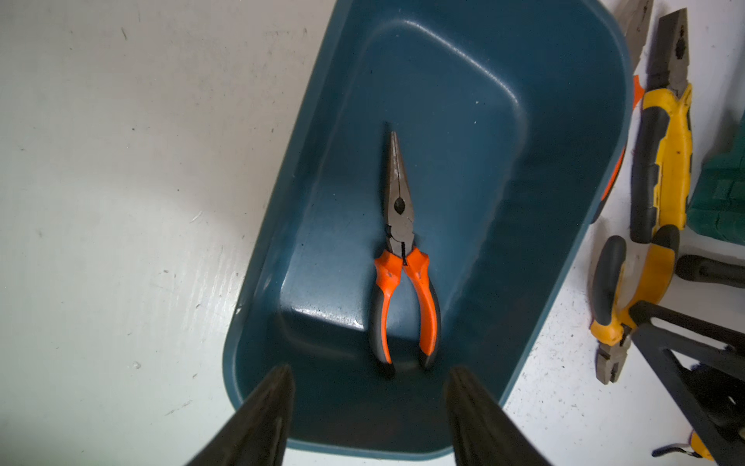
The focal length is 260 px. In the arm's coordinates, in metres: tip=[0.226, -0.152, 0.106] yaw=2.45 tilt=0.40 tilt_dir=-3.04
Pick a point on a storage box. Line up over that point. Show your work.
Storage box: at (564, 201)
Going straight down, the gripper lands at: (333, 282)
Gap right in the picture: about 0.141 m
Gap up in the picture: about 0.053 m
Picture right, in the arm's axes = (cos(yaw), sin(yaw)) = (cos(2.45), sin(2.45)) = (-0.770, 0.638)
Picture up, in the arm's axes = (-sin(yaw), cos(yaw)) = (-0.638, -0.770)
Move = gap right * picture right + gap up * picture up = 0.141 * (-0.770, 0.638) + 0.053 * (-0.638, -0.770) = (-0.142, 0.049) m
Goal = tip + move = (0.226, -0.152) + (-0.142, 0.049) = (0.084, -0.103) m
Length of the move = sqrt((-0.142)^2 + 0.049^2) = 0.150 m
Lined up already (within 0.02 m)? 0.150 >= 0.02, so no
